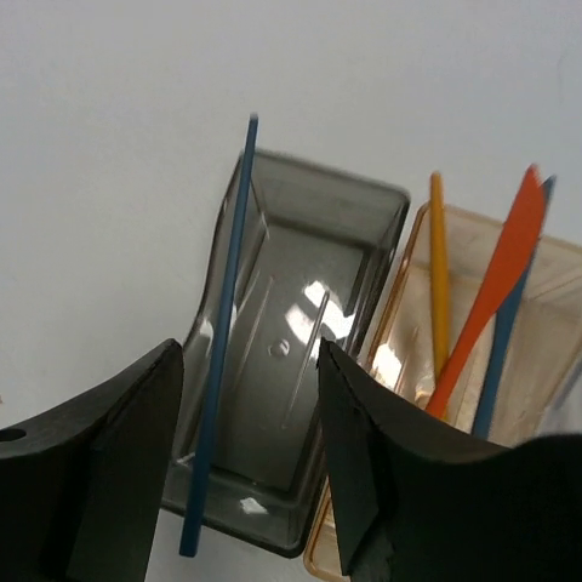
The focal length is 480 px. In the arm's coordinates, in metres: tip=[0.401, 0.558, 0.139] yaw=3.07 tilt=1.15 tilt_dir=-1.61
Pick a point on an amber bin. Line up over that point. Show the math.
Amber bin: pixel (552, 309)
Where the gripper would land: (274, 382)
Gap right in the image ≈ 0.132 m
Gap up in the image ≈ 0.030 m
Image right, in the arm's axes = (cos(yaw), sin(yaw)) = (cos(3.07), sin(3.07)) = (-0.997, 0.072)
Image up, in the arm's axes = (-sin(yaw), cos(yaw)) = (-0.072, -0.997)
Move = gap right · image right + gap up · image up = 0.132 · (-0.997, 0.072) + 0.030 · (-0.072, -0.997) = (-0.134, -0.020) m
Goal = tip + move = (0.401, 0.558) + (-0.134, -0.020) = (0.267, 0.538) m
Length of the move = √((-0.134)² + (-0.020)²) = 0.135 m
Lined up before the move (within 0.02 m)? 0.135 ≥ 0.02, so no
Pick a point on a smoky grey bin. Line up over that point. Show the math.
Smoky grey bin: pixel (300, 315)
Where the gripper would land: (274, 382)
Gap right in the image ≈ 0.014 m
Gap up in the image ≈ 0.036 m
Image right, in the arm's axes = (cos(yaw), sin(yaw)) = (cos(3.07), sin(3.07)) = (-0.997, 0.072)
Image up, in the arm's axes = (-sin(yaw), cos(yaw)) = (-0.072, -0.997)
Move = gap right · image right + gap up · image up = 0.014 · (-0.997, 0.072) + 0.036 · (-0.072, -0.997) = (-0.017, -0.035) m
Goal = tip + move = (0.401, 0.558) + (-0.017, -0.035) = (0.384, 0.523) m
Length of the move = √((-0.017)² + (-0.035)²) = 0.039 m
Lined up before the move (within 0.02 m)? 0.039 ≥ 0.02, so no
